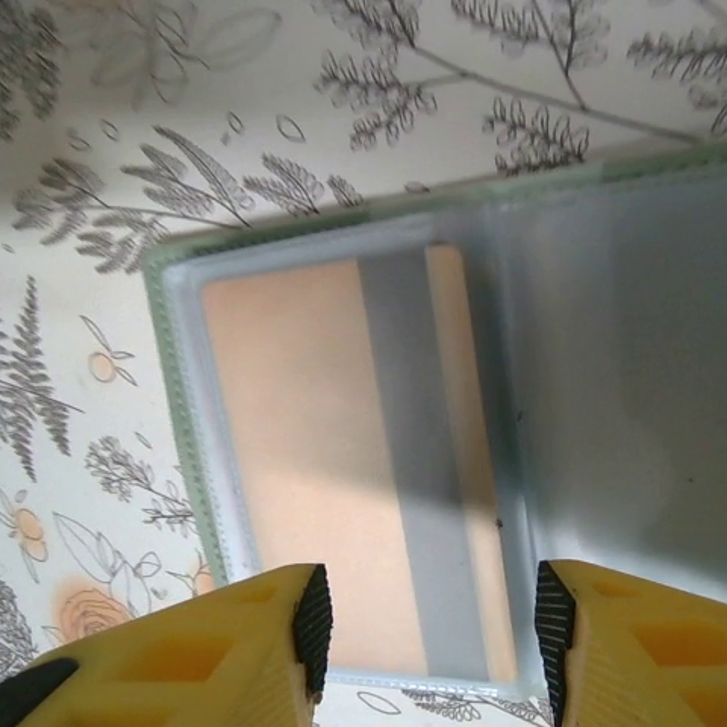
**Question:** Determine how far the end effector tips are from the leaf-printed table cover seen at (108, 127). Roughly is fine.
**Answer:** It's 5 inches.

